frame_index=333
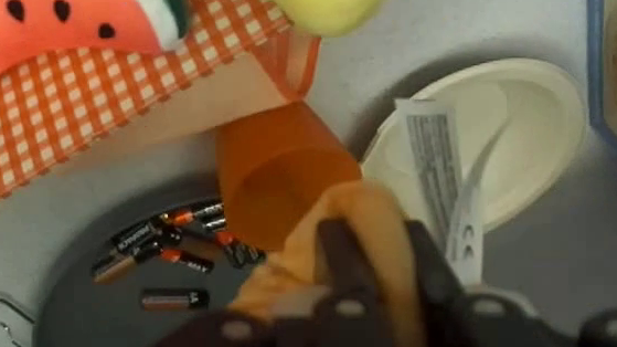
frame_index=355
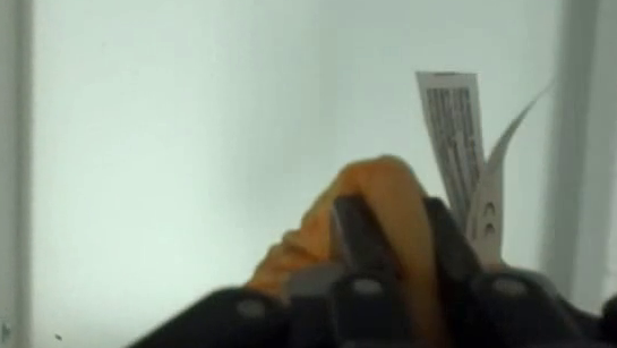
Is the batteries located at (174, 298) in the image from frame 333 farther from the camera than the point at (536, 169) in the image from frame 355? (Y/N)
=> Y
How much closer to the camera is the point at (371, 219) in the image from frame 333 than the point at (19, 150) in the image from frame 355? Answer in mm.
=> 277 millimeters
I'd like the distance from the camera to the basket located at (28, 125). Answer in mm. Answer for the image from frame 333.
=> 352 millimeters
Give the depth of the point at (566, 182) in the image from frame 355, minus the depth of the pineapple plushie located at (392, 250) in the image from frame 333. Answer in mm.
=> 310 millimeters
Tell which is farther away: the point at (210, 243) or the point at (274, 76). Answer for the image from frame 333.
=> the point at (210, 243)
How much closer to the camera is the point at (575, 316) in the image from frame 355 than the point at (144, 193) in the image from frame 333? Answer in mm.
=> 375 millimeters
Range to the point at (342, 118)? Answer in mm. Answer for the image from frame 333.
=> 508 millimeters
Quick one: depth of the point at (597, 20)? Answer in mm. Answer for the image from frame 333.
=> 494 millimeters
